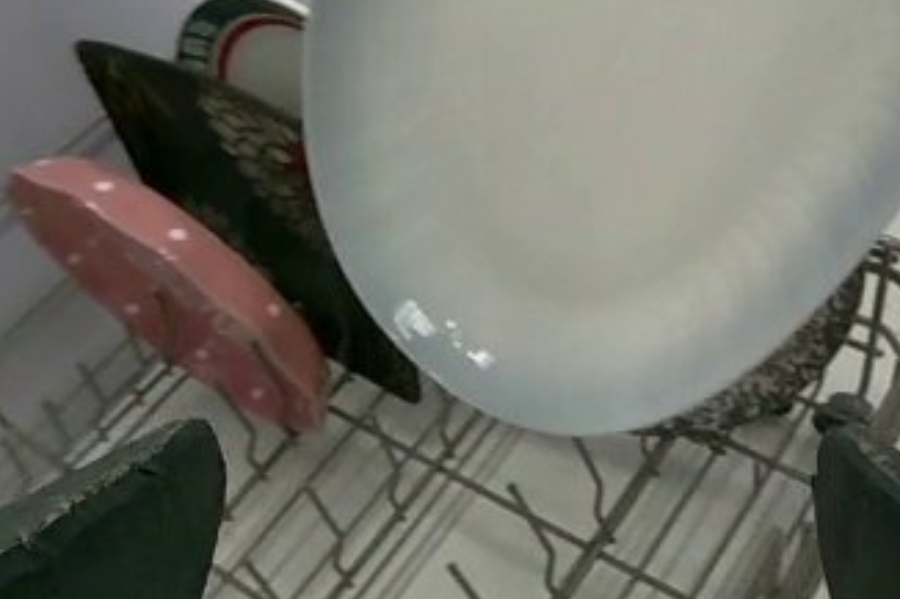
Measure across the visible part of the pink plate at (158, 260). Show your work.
Actual size ~ 17.1 cm
Edge pixels: (26, 166), (323, 404)
Size in the image = sqrt((323 - 26)**2 + (404 - 166)**2) = 381 px
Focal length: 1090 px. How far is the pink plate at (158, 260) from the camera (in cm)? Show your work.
Depth = focal length * actual size / size in the image = 1090 * 17.1 / 381 = 48.9 cm
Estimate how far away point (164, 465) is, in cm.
13.0
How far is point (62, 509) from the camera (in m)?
0.108
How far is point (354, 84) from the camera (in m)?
0.377
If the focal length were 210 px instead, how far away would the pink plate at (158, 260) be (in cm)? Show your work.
Depth = focal length * actual size / size in the image = 210 * 17.1 / 381 = 9.4 cm
